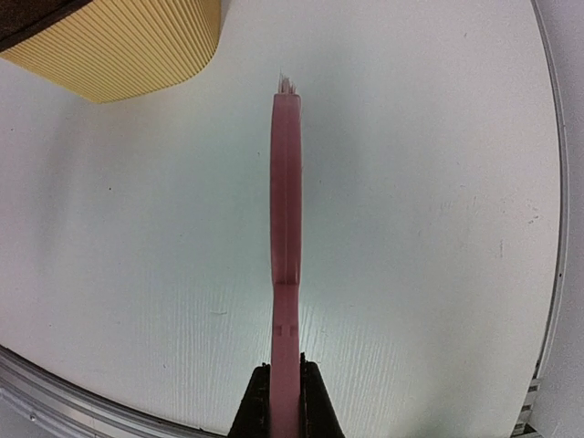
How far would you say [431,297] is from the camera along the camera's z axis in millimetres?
285

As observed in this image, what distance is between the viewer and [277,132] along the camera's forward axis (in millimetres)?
107

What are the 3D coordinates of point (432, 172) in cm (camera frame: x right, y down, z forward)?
(14.9, -4.8, 29.3)

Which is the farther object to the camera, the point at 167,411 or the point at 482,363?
the point at 167,411

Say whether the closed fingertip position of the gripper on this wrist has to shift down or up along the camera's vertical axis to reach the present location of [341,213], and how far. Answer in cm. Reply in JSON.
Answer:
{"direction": "up", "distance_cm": 5.8}

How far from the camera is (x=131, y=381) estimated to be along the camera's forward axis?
301 mm

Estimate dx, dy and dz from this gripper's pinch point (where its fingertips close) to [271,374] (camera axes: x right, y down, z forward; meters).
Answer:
(-0.003, -0.010, -0.016)

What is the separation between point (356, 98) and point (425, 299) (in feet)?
0.713

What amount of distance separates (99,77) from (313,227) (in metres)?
0.267

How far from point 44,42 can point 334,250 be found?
0.318 m

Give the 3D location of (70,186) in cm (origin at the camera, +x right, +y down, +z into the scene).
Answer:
(-26.3, -4.0, 32.1)

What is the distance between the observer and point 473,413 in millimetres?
271

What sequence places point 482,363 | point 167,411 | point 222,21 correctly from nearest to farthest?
point 482,363 → point 167,411 → point 222,21

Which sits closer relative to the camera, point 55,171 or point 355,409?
point 355,409

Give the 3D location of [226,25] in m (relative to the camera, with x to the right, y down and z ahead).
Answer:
(-0.070, -0.232, 0.321)

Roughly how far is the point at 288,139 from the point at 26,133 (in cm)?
45.1

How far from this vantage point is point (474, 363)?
0.276 m

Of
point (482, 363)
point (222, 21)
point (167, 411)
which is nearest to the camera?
point (482, 363)

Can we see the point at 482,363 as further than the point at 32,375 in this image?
No

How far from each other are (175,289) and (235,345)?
84 mm

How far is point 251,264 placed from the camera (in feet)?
0.984

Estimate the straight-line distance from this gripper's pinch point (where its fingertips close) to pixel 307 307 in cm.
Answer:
20.4

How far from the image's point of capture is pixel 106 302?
30.9 centimetres

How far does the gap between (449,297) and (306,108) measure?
243mm

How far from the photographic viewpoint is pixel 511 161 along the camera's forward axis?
28.7 centimetres

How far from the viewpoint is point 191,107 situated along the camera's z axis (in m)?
0.316

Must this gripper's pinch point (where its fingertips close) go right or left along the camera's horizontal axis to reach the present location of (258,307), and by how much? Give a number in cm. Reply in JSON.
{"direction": "left", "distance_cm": 2.5}
